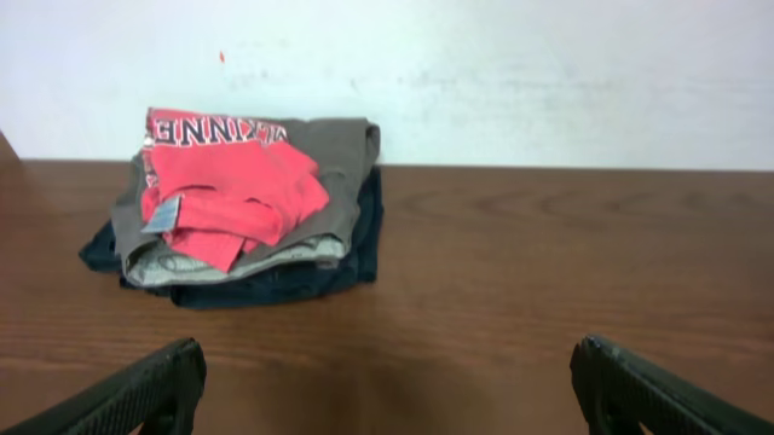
the navy garment @ [296, 282] left/right of gripper: Left.
gripper approach distance the navy garment @ [296, 282]: 25 cm.
